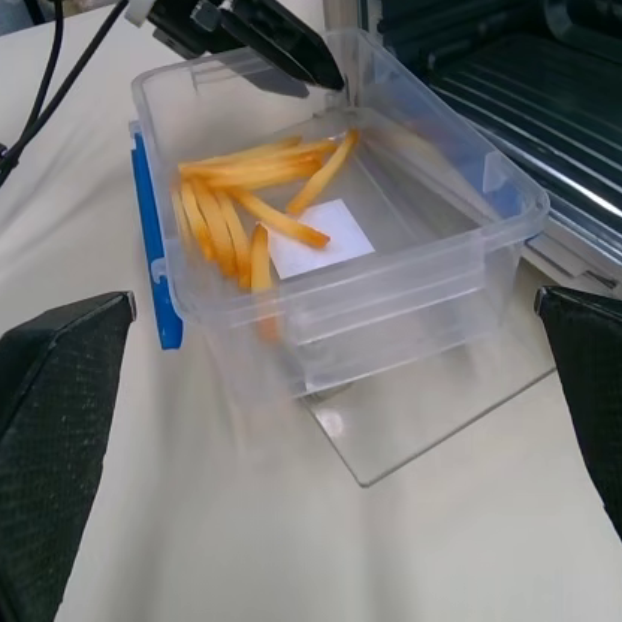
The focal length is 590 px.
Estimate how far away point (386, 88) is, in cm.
32.8
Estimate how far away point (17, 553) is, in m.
0.062
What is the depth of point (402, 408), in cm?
25.8
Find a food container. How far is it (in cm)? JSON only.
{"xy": [446, 211], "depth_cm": 29.5}
